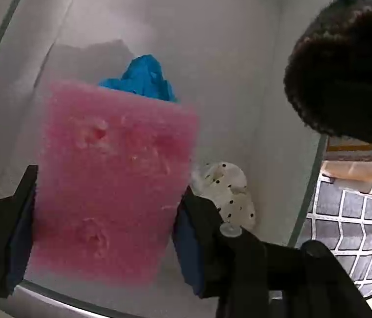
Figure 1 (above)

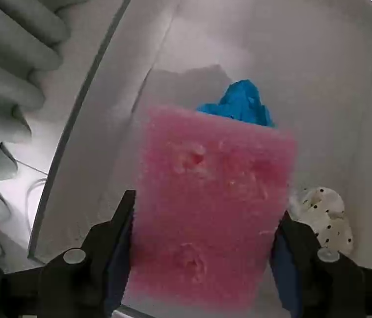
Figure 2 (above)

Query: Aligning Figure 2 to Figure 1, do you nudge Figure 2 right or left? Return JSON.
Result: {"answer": "left"}
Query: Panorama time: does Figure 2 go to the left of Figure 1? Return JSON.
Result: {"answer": "yes"}
